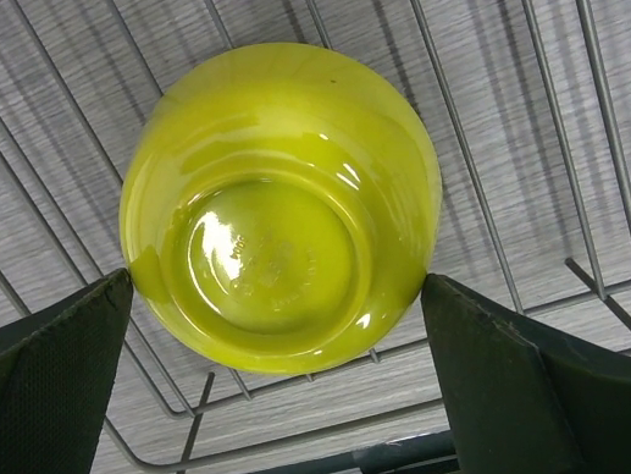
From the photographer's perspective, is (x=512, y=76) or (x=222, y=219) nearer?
(x=222, y=219)

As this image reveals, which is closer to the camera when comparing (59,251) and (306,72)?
(306,72)

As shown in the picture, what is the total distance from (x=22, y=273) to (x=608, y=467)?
23.9cm

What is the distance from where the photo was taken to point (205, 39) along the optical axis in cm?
17.6

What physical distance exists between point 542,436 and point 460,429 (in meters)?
0.039

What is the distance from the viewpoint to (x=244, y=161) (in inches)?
4.81

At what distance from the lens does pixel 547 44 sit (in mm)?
171

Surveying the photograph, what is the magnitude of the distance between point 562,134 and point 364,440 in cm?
17.5

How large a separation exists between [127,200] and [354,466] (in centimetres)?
21.2

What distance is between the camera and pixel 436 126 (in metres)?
0.184

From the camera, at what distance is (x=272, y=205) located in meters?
0.126

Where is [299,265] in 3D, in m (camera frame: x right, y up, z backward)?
(-0.004, -0.008, -0.132)

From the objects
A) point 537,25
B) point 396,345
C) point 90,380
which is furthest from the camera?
point 396,345

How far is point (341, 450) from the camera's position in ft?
0.848

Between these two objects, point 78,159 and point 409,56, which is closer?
point 409,56

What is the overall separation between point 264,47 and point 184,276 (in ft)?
0.249

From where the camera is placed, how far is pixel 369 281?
133 millimetres

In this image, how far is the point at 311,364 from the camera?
0.481 feet

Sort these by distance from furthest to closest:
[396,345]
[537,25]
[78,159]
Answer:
[396,345] → [78,159] → [537,25]

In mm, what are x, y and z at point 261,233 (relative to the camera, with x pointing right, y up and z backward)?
(-15, 1, -129)

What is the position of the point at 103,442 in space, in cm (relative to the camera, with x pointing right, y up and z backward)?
(-12.1, -11.7, -26.9)

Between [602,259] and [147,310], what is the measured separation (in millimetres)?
204

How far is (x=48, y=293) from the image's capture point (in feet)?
0.747
